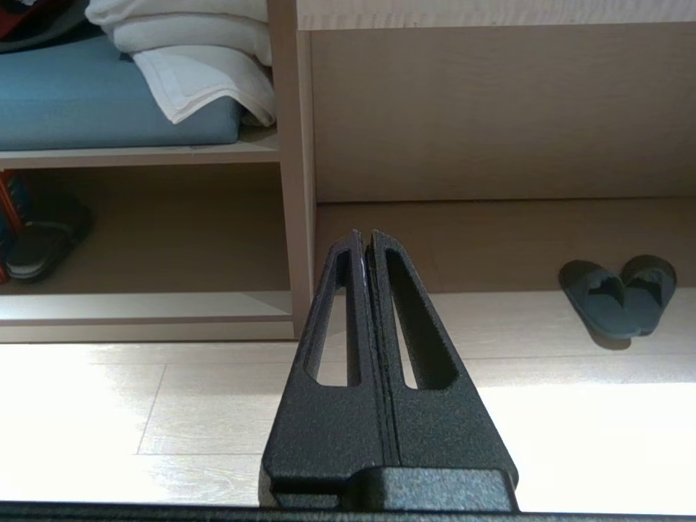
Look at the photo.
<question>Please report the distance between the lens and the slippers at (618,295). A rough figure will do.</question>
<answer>1029 millimeters.</answer>
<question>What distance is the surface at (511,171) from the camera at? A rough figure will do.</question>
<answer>The surface at (511,171) sits about 1327 millimeters away.</answer>
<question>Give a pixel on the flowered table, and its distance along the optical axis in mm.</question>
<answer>I can't tell, because I don't see any flowered table.</answer>
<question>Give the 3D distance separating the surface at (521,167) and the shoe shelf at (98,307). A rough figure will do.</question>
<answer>Roughly 1112 millimeters in a straight line.</answer>
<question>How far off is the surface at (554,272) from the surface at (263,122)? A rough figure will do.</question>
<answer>Roughly 777 millimeters.</answer>
